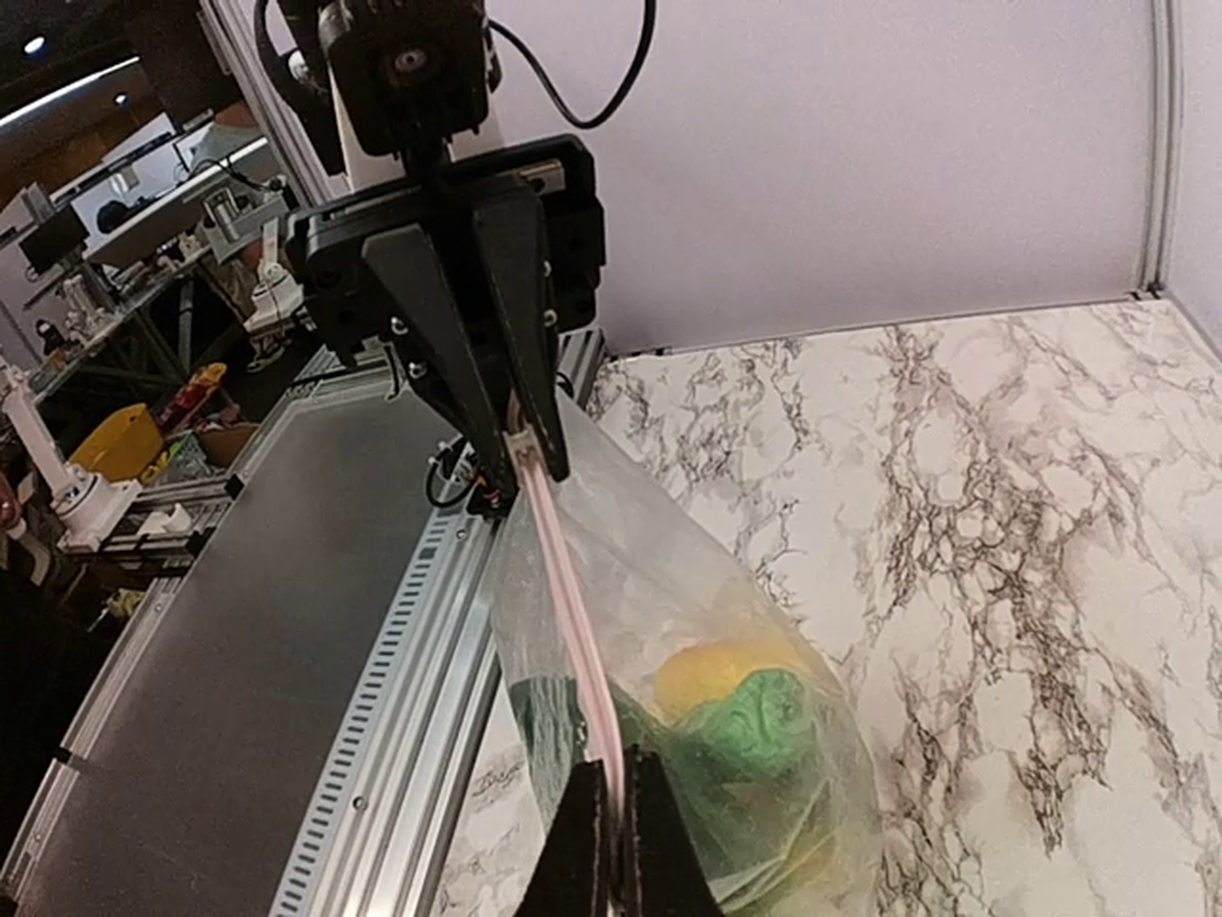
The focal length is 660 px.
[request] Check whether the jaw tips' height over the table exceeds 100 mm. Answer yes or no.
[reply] yes
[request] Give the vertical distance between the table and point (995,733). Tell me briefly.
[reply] It's 0 mm up.
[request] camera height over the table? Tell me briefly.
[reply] It's 407 mm up.
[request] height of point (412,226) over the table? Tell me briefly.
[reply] It's 361 mm up.
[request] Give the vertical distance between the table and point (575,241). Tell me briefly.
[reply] It's 326 mm up.
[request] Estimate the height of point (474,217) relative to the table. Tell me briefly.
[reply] It's 357 mm up.
